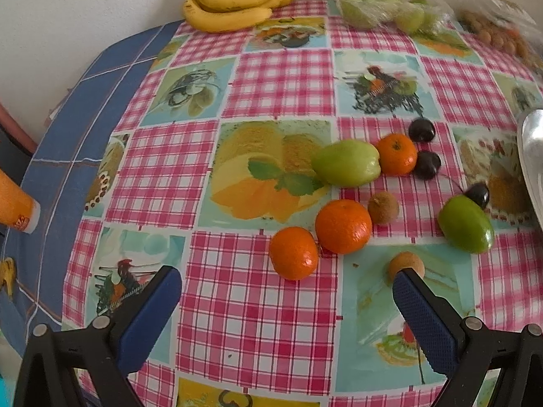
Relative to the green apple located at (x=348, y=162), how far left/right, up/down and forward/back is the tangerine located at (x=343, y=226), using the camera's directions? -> 0.008 m to the left, then 0.044 m down, then 0.020 m back.
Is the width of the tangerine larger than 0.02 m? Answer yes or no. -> Yes.
